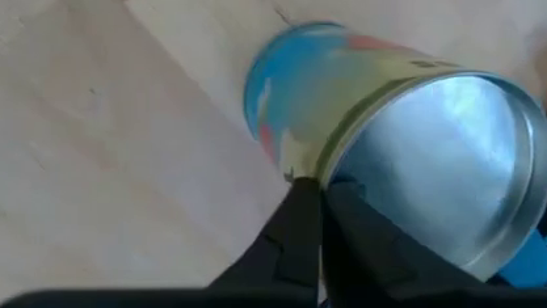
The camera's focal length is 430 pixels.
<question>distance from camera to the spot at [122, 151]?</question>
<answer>7.1 inches</answer>
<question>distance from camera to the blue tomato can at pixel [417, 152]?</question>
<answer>4.8 inches</answer>
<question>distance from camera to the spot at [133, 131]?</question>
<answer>7.0 inches</answer>
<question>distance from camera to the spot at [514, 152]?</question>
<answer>5.0 inches</answer>
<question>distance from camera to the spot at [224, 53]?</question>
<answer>6.9 inches</answer>
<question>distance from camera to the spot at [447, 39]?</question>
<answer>8.0 inches</answer>
